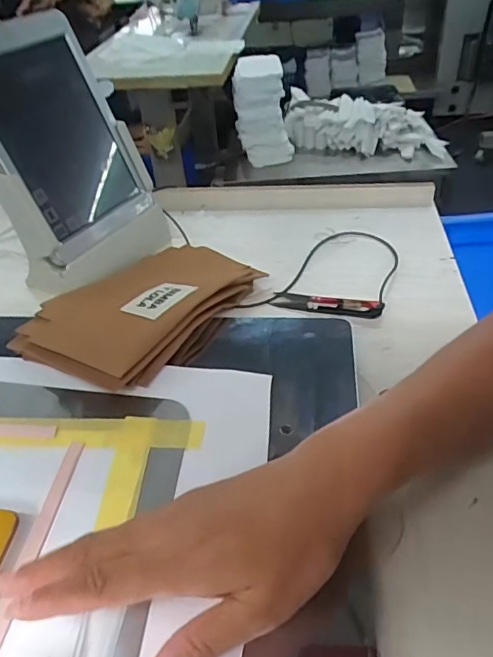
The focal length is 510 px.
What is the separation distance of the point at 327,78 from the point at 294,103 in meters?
0.989

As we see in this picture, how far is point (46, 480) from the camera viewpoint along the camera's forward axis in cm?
34.3

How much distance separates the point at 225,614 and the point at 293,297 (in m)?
0.319

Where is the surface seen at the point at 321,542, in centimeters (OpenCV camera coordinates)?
(3.7, 10.6, 25.3)

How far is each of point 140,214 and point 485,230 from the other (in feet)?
1.483

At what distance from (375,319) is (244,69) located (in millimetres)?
1288

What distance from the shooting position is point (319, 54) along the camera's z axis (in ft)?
8.347

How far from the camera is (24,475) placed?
348 mm

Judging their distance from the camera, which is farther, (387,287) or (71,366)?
(387,287)

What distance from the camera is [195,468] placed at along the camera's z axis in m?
0.338

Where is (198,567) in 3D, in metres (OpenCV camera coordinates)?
(-0.022, 0.110, 0.237)

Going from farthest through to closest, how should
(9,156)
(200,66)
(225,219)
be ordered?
(200,66), (225,219), (9,156)

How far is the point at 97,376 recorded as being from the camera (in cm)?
38.9

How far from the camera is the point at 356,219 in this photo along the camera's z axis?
0.615m

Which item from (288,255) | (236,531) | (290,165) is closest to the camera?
(236,531)

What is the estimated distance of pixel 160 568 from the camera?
0.781ft

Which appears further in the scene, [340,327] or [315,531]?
[340,327]

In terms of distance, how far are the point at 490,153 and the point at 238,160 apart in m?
1.434

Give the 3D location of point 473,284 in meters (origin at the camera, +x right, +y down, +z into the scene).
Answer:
(0.314, -0.061, 0.711)

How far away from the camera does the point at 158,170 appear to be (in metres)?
2.020

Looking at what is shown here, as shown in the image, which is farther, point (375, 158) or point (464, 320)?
point (375, 158)

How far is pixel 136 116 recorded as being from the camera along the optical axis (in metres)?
2.283

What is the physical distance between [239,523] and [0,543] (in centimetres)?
14.7
